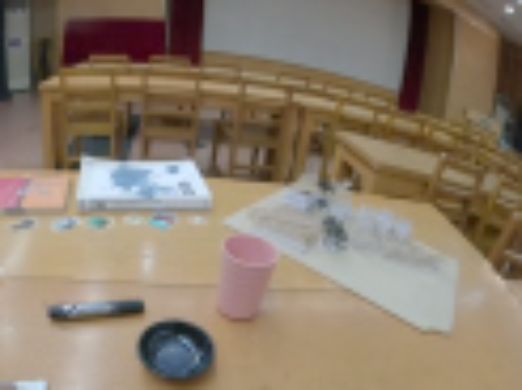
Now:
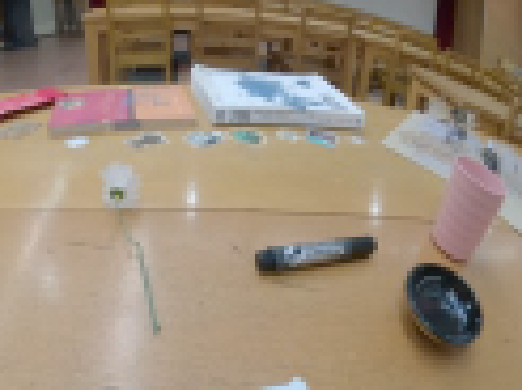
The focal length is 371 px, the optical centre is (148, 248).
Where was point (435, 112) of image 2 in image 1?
[302, 185]
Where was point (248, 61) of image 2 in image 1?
[188, 131]
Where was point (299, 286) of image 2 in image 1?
[74, 329]
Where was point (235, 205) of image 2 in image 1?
[59, 275]
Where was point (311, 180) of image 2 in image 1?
[129, 256]
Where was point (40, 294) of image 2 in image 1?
out of view
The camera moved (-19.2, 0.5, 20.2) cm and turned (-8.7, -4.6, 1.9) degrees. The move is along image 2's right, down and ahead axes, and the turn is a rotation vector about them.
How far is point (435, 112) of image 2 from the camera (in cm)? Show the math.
Same point in image 1: (302, 185)
Lens distortion: too large to triangulate
Depth by eye ≈ 58.6 cm
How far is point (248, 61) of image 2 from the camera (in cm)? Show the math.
Same point in image 1: (188, 131)
Lens distortion: too large to triangulate
Depth by eye ≈ 216.7 cm
